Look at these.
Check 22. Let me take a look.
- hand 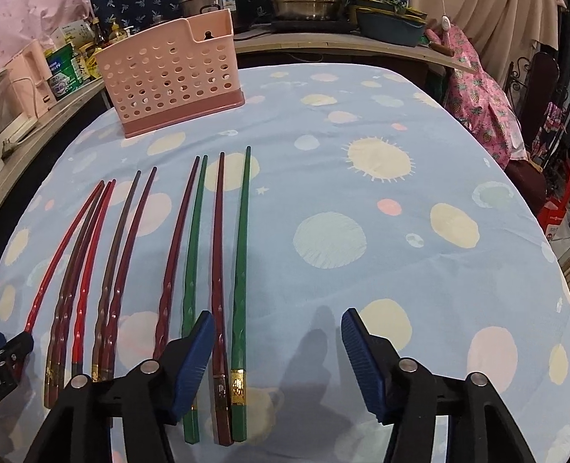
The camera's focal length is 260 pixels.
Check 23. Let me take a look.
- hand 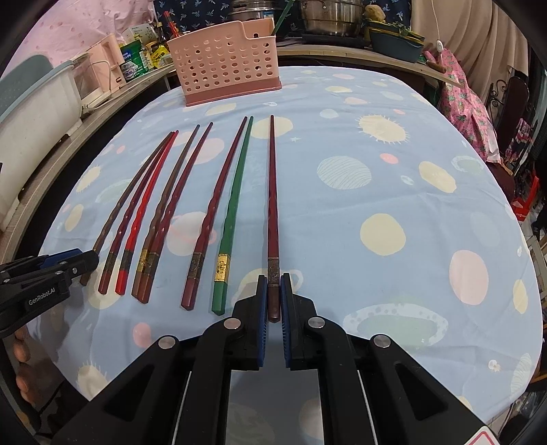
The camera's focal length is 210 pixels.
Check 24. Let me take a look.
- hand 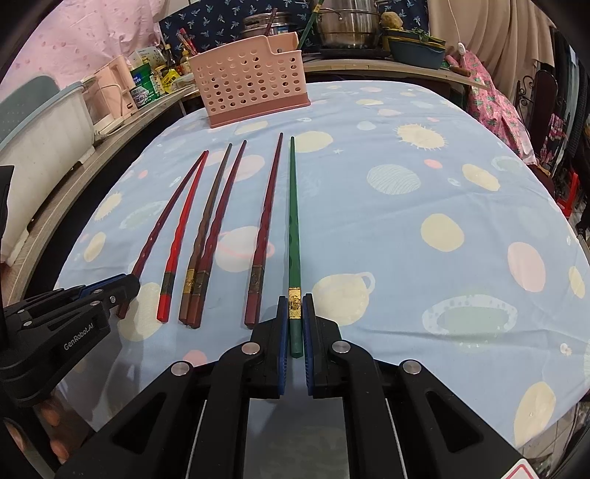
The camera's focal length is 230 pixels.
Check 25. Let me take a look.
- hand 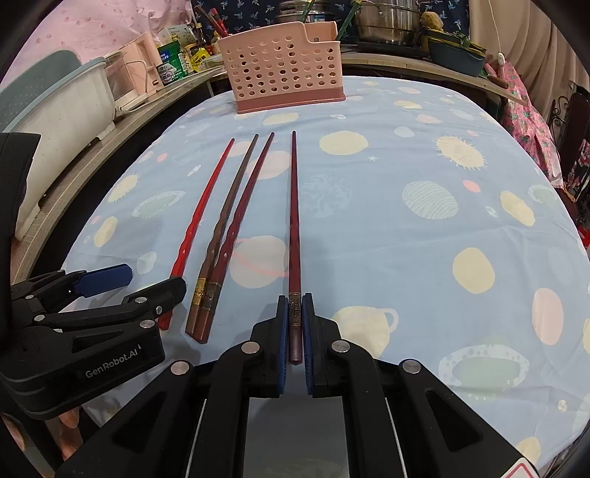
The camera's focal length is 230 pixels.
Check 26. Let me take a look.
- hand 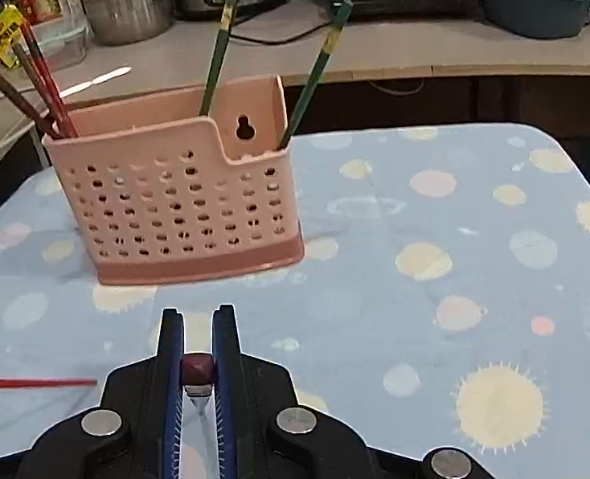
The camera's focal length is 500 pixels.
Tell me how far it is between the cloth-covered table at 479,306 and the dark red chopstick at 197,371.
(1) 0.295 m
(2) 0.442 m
1
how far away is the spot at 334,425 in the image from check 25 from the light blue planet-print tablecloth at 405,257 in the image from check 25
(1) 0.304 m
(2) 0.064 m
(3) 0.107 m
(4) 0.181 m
3
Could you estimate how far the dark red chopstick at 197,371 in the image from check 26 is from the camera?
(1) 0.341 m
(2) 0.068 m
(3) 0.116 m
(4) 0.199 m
3
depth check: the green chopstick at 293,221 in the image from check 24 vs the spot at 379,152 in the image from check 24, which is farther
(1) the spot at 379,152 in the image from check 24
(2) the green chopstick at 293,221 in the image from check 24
1
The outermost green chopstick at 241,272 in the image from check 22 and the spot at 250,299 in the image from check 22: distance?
0.019 m.
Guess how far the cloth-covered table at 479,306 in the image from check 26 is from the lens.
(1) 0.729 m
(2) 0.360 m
2
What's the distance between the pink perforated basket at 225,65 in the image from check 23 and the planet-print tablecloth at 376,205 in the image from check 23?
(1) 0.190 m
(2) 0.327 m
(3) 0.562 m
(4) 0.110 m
2
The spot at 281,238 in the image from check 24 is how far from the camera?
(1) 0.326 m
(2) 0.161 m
2
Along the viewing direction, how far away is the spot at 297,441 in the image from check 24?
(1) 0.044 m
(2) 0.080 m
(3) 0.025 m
2
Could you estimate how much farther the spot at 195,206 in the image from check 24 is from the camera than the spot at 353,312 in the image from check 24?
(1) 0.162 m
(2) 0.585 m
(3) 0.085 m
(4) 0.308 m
3
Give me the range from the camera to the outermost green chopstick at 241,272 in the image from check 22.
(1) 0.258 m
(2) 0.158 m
2
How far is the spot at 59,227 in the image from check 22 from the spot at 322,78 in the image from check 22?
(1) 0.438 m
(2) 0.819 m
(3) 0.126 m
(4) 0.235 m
1
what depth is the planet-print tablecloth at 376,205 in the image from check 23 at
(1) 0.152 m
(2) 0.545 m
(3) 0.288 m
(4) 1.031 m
1
